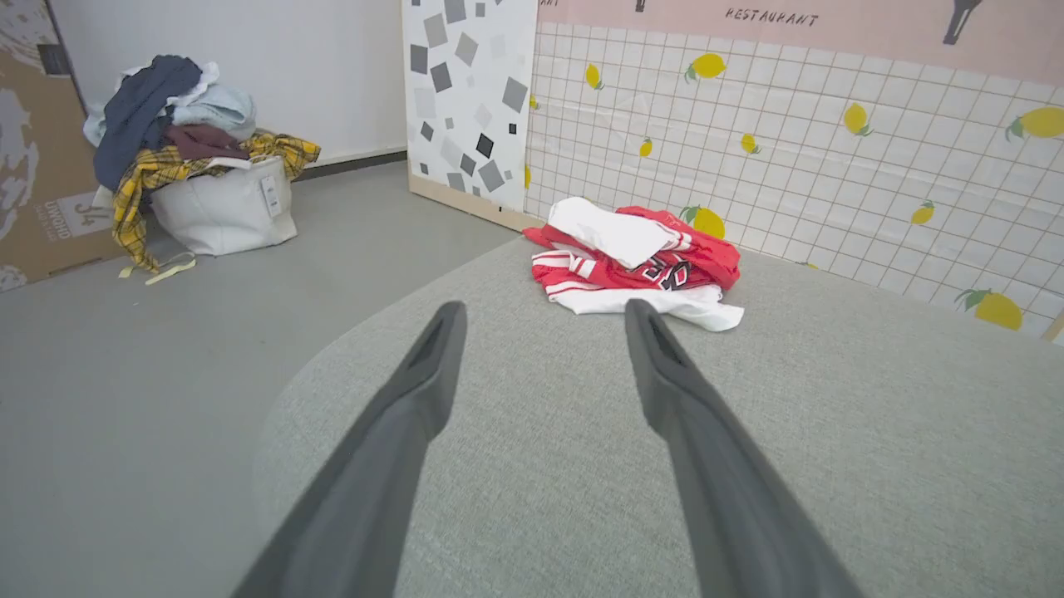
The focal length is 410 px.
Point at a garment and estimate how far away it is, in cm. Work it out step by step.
Position in the image: (160, 81)
Edge pixels: (100, 184), (173, 55)
Span in the image = √((173 - 100)² + (184 - 55)²) = 148 px
True span ≈ 33.9 cm
Distance from the camera = focal length · true span / span in the image = 410 · 33.9 / 148 = 93.9 cm
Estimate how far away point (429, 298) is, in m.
0.391
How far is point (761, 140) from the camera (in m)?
0.872
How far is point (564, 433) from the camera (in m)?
0.255
